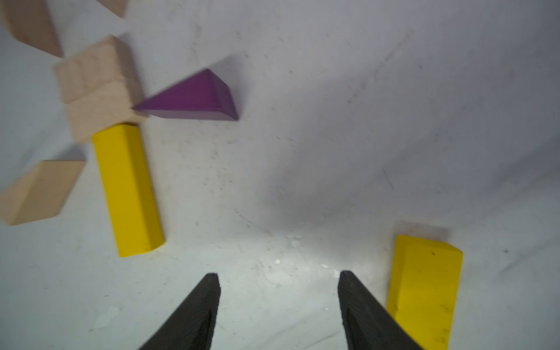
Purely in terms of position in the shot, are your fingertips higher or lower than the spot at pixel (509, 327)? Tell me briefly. The fingertips are higher in the shot.
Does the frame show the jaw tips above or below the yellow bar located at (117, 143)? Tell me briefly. The jaw tips appear below the yellow bar located at (117, 143) in the frame.
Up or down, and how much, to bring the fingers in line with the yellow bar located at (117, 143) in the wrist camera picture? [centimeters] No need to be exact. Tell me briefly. Should be 4 centimetres up.
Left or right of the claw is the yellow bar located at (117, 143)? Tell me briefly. Left, that's it.
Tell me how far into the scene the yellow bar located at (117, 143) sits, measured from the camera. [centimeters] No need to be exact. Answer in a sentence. The depth is 15 centimetres.
